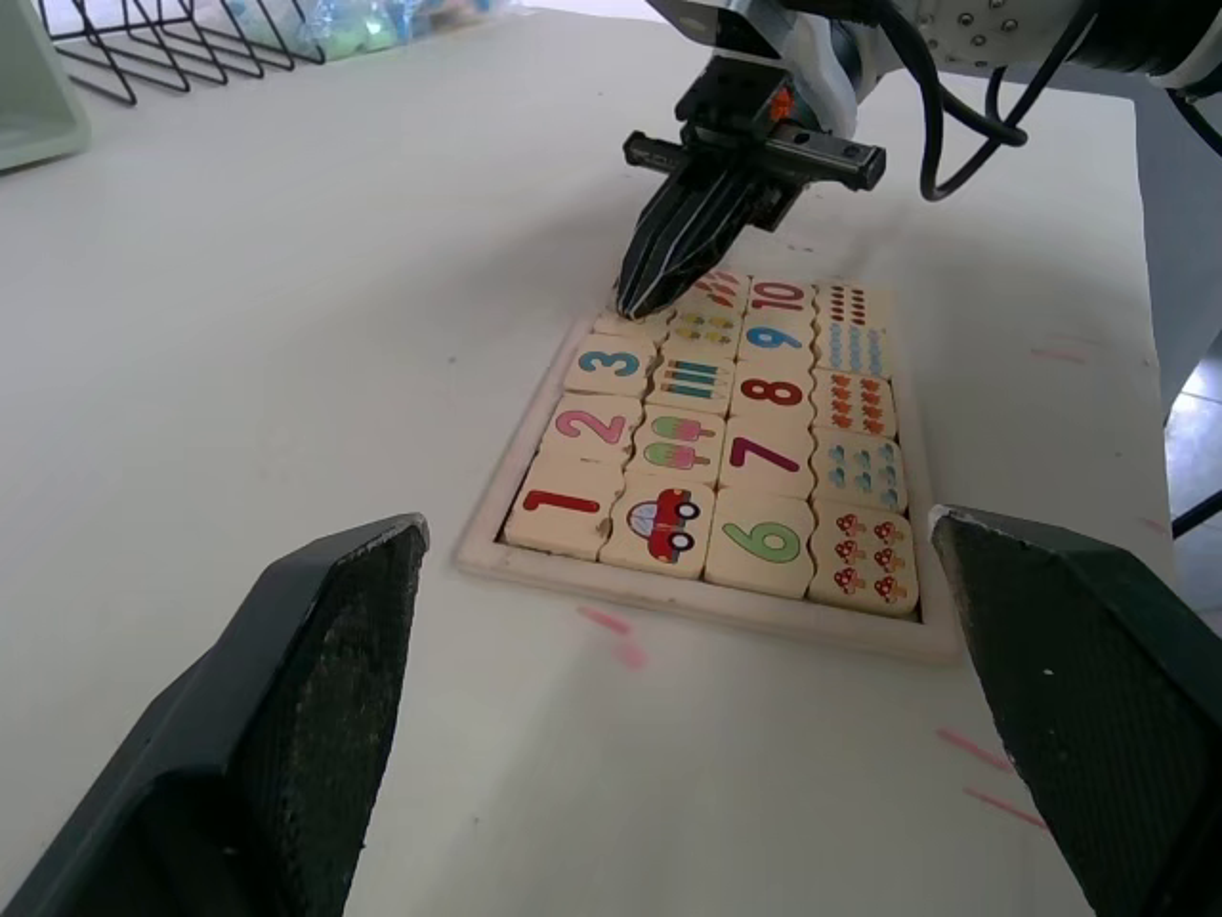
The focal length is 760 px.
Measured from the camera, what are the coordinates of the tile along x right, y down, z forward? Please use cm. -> (4.3, 2.1, 21.1)
